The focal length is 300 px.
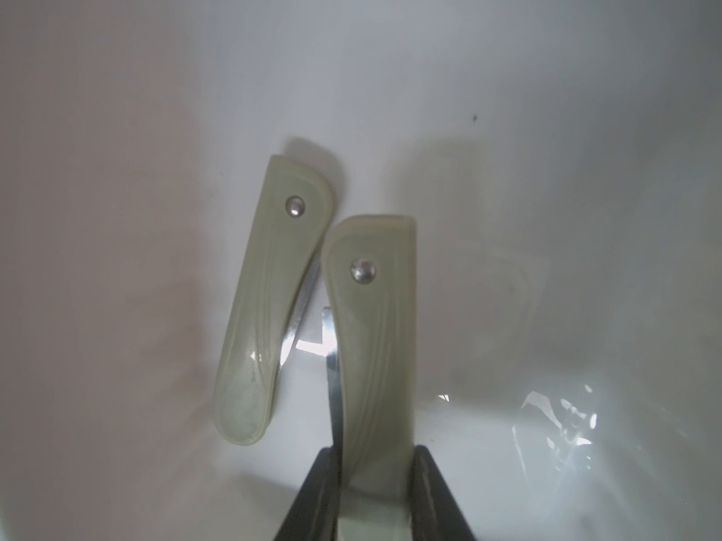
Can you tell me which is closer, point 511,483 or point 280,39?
point 280,39

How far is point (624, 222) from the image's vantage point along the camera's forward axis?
0.281 ft

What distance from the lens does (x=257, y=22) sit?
3.58 inches

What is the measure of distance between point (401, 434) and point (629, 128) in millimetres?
108

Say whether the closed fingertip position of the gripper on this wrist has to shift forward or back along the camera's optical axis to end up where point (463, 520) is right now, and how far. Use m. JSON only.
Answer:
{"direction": "back", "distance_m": 0.031}

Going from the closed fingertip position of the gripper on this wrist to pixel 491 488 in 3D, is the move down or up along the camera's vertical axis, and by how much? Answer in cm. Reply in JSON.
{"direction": "down", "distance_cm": 2.9}

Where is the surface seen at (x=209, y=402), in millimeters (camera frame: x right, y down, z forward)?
(-60, 49, 122)

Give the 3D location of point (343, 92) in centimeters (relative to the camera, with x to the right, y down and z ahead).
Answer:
(-0.5, -4.9, 9.2)

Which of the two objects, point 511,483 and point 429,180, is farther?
point 511,483

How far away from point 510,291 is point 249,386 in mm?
99

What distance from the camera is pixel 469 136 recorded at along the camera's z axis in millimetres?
88

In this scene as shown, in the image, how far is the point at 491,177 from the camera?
0.295 feet

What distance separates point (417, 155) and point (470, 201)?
0.069 feet

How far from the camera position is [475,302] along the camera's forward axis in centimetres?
10.0

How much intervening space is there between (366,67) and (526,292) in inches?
3.16

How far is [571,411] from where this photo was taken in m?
0.104

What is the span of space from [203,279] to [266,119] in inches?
2.17

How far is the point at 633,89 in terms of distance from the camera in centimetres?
7.8

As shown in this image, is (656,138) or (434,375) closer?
(656,138)

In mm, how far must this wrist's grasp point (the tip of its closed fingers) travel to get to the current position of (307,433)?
46

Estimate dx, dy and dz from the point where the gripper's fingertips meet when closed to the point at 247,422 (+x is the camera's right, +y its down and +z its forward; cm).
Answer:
(-4.9, 0.1, 2.7)

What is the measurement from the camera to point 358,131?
0.094 meters

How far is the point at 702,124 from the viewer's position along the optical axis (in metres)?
0.077

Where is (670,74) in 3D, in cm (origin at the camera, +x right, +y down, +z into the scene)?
(7.9, -4.6, 7.6)

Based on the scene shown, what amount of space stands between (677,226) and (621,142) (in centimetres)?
2.8
